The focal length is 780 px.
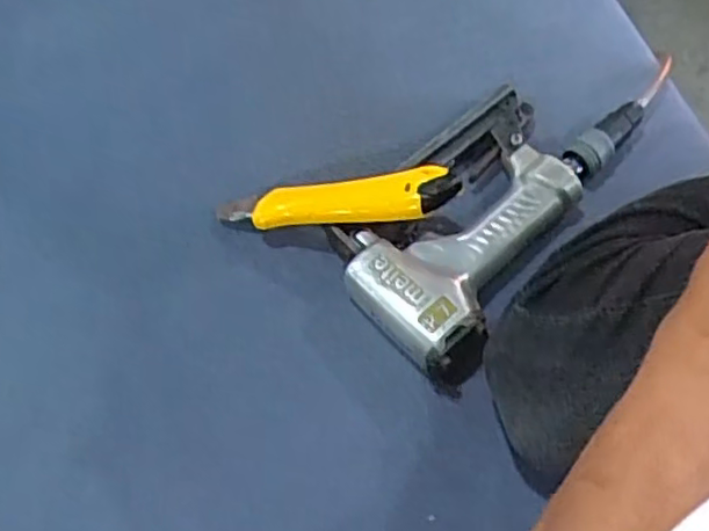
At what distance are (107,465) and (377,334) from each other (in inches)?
7.40

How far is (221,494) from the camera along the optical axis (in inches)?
18.95

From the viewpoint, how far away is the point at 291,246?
54.1 cm

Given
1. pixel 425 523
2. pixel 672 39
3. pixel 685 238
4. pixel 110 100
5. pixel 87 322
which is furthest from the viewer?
pixel 672 39

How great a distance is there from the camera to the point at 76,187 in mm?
563

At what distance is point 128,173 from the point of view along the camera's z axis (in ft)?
1.860

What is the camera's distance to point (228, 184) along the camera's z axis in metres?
0.562

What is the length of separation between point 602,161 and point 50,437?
0.414 metres

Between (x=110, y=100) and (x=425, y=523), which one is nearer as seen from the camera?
(x=425, y=523)

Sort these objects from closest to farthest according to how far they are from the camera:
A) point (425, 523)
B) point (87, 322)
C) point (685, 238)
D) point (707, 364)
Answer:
point (707, 364), point (685, 238), point (425, 523), point (87, 322)

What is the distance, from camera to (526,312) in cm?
42.6

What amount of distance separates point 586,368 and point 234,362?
23.4 centimetres

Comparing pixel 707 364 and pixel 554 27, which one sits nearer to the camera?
pixel 707 364

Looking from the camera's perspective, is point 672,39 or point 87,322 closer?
point 87,322

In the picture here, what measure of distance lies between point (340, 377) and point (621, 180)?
249 mm

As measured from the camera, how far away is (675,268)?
0.400m

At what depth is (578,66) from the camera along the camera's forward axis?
0.615 meters

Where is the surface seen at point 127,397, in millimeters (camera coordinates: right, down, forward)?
(-144, 84, 503)

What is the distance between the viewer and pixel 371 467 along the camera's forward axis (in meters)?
0.487

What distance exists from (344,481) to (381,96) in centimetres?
27.9

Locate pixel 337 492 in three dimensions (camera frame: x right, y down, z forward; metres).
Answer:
(-0.011, 0.141, 0.481)

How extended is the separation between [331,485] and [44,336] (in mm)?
212

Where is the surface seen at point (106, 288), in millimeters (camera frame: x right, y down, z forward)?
(-167, 15, 535)
